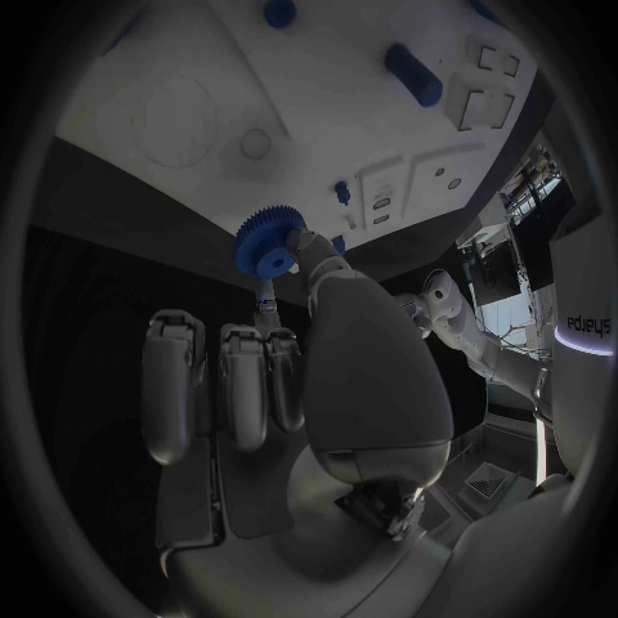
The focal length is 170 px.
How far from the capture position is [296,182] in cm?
15.9

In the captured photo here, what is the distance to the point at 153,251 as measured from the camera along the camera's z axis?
0.562ft

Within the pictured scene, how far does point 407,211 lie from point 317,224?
0.483 feet

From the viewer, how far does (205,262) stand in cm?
23.7

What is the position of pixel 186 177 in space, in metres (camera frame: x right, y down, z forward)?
(-0.102, -0.090, 0.110)

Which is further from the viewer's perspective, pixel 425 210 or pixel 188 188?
pixel 425 210

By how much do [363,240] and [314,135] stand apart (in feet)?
0.740

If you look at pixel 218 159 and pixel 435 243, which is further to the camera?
pixel 435 243

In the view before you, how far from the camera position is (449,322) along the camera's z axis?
340 mm

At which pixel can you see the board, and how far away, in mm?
(335, 143), 126 mm

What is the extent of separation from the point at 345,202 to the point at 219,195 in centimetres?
13.3

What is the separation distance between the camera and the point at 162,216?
0.135 metres

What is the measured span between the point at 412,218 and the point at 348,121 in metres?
0.222

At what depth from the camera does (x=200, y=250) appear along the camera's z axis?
21.0cm

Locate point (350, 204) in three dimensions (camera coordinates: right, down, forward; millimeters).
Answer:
(60, -110, 208)

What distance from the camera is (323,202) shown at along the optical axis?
197 mm

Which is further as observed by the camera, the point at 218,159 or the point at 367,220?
the point at 367,220

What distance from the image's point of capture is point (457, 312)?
1.031 ft
